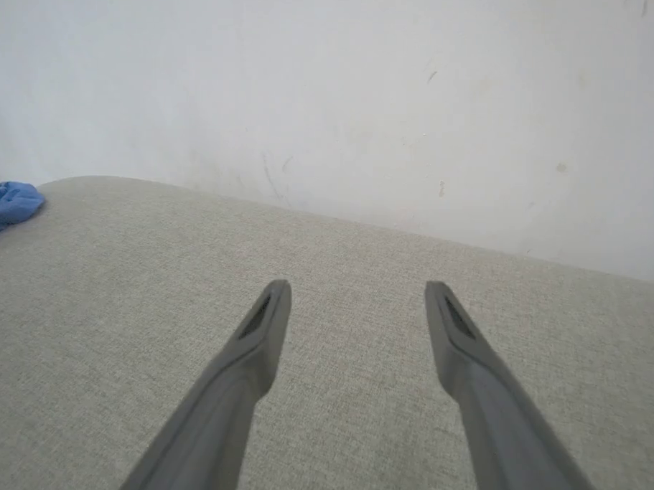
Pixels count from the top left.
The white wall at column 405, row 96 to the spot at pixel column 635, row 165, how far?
24.3 cm
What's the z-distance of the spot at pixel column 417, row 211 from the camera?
45.7 cm
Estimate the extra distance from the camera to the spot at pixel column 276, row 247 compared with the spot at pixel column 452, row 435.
14.5 cm
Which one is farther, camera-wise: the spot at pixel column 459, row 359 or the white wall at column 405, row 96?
The white wall at column 405, row 96
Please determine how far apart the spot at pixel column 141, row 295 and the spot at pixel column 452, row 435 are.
20.9 cm
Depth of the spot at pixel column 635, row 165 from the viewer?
31.6 cm
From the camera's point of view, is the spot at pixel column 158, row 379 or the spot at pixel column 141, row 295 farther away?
The spot at pixel column 141, row 295
